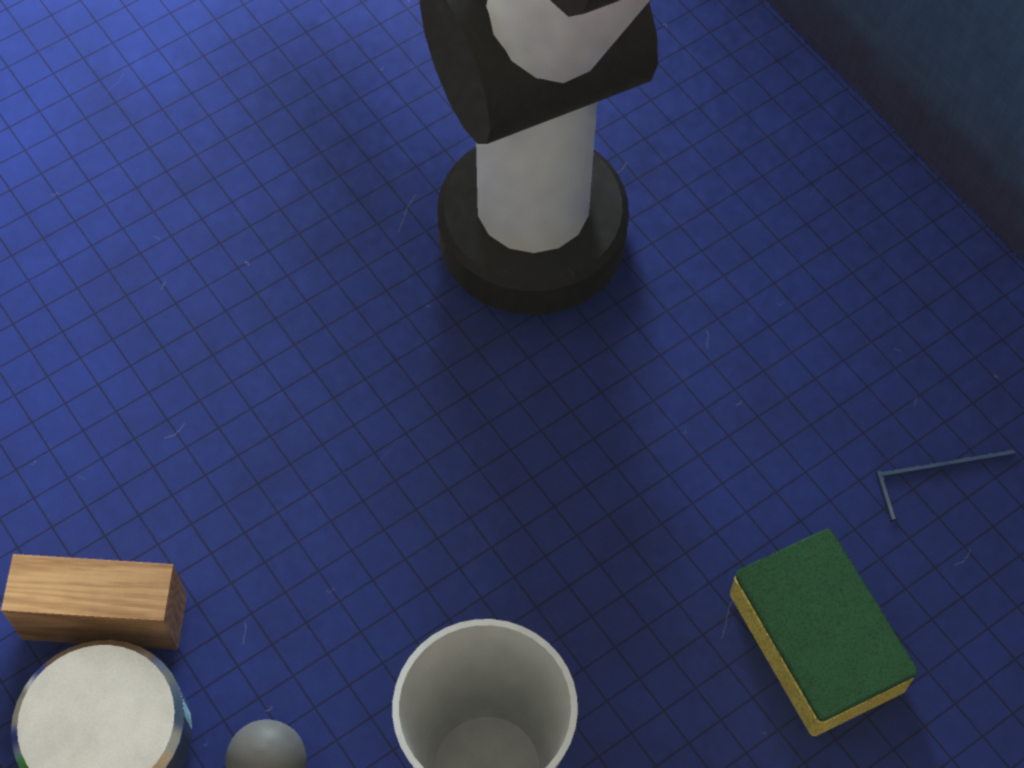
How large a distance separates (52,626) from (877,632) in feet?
1.381

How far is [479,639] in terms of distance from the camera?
82.7 cm

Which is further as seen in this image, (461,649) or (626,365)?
(626,365)

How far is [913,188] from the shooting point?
1.056 metres

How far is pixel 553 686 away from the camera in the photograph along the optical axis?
32.49 inches

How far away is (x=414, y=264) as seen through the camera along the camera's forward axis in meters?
1.030

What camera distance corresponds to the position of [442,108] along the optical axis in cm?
108.3

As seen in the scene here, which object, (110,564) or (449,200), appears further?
(449,200)

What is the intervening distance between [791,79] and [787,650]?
0.387 meters

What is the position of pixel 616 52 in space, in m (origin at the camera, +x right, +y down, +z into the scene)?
(0.050, -0.160, 0.847)

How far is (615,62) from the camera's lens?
851mm

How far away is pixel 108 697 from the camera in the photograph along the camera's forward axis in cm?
87.1

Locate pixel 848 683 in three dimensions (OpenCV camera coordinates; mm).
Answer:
(168, 150, 879)

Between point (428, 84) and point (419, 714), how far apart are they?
42.6 centimetres

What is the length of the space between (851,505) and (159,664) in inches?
14.88

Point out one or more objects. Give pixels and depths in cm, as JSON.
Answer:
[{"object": "hex key", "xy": [928, 468], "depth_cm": 96.6}]

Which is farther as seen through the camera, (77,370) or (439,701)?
(77,370)

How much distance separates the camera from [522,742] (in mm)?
892
